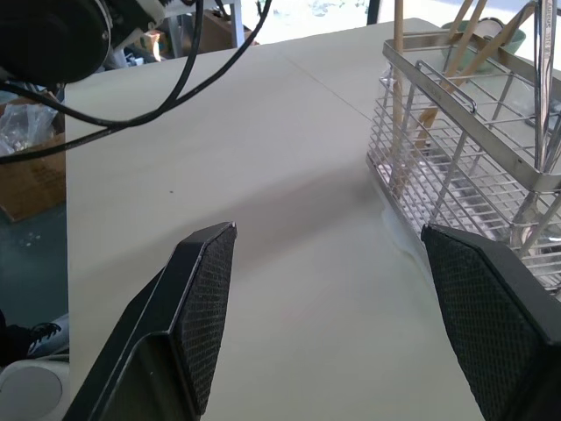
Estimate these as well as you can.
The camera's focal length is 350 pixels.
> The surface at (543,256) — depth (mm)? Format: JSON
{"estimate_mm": 221}
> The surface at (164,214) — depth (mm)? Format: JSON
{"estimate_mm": 352}
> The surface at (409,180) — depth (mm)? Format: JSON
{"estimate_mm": 327}
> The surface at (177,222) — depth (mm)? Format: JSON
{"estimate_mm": 342}
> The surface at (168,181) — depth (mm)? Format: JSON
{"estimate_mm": 391}
